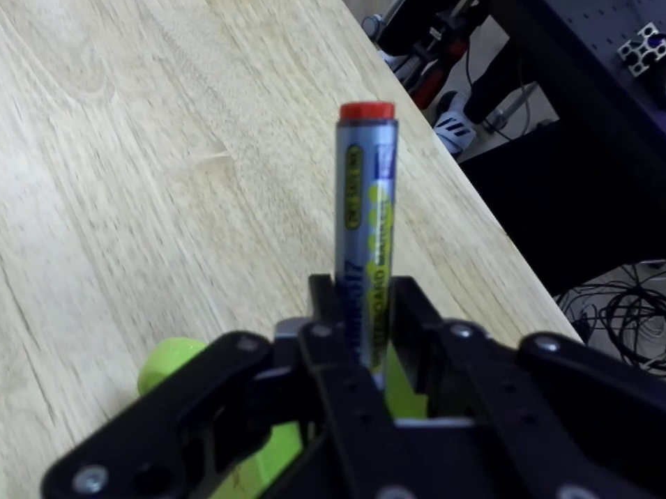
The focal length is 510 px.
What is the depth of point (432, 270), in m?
0.355
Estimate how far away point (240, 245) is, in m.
0.307
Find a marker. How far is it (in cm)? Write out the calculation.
Pixel: (365, 213)
Endpoints: (335, 243), (392, 246)
Span in the image = √((392 - 335)² + (246 - 243)²) = 57 px
True span ≈ 1.7 cm
Depth = focal length · true span / span in the image = 510 · 1.7 / 57 = 15.2 cm
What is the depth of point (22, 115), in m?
0.294
